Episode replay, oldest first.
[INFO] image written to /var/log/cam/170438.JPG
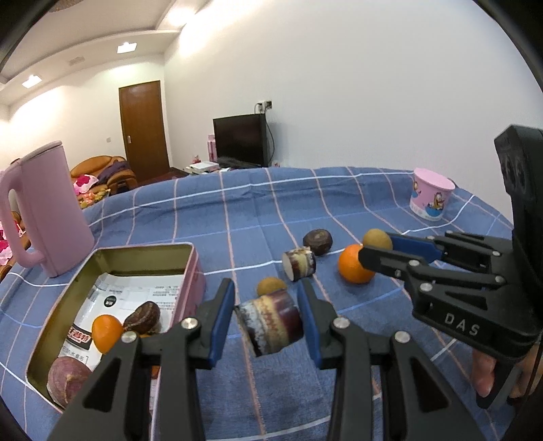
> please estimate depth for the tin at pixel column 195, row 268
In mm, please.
191
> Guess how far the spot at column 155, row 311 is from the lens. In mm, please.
157
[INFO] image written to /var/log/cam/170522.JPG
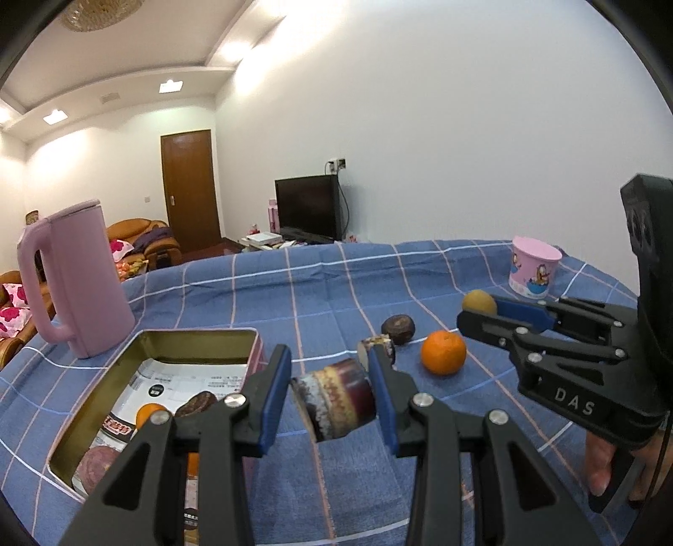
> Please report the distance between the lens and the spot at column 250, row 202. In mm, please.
3003
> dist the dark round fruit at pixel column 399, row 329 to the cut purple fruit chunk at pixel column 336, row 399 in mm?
191
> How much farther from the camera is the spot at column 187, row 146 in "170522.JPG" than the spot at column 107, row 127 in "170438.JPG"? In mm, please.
625
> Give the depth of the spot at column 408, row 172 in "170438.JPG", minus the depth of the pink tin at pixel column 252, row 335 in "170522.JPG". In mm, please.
187
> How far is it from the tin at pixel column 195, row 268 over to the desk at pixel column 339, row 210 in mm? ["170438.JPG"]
280
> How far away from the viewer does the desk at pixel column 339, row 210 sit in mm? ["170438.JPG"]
366
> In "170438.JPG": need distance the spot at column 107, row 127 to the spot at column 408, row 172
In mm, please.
4414
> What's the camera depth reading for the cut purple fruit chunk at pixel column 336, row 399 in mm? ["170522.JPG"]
96
